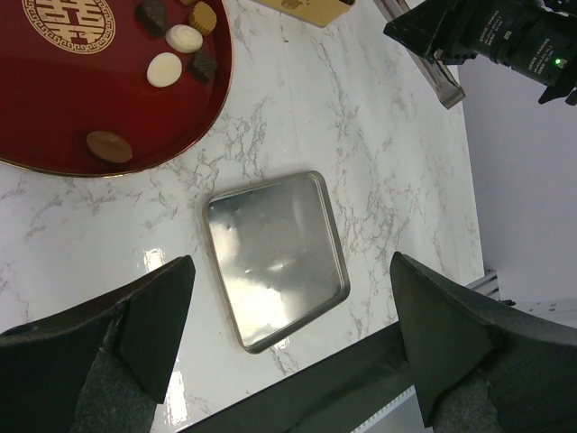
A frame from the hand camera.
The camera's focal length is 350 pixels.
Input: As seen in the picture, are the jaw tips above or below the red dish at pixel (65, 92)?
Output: below
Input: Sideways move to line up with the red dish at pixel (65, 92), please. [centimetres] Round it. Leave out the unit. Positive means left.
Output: 20
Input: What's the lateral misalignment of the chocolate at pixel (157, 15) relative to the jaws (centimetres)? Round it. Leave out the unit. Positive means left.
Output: 13
